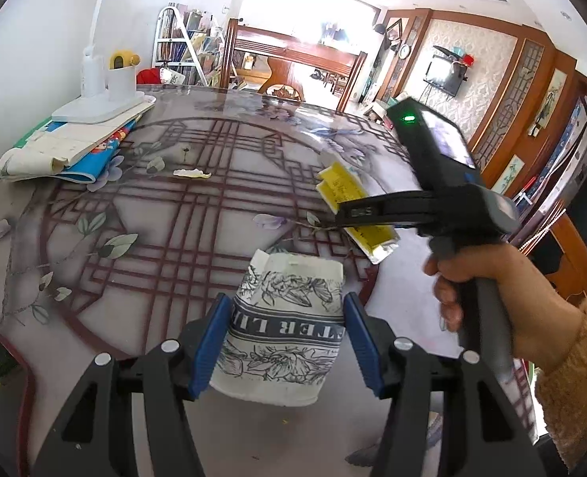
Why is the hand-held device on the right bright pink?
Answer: The hand-held device isn't pink; it's black.
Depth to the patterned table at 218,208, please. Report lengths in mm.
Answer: around 251 mm
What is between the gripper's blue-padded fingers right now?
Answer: A white package with a dark floral pattern
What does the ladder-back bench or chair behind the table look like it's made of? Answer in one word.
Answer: Wood
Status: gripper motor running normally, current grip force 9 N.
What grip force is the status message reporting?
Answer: The reported grip force is 9 N.
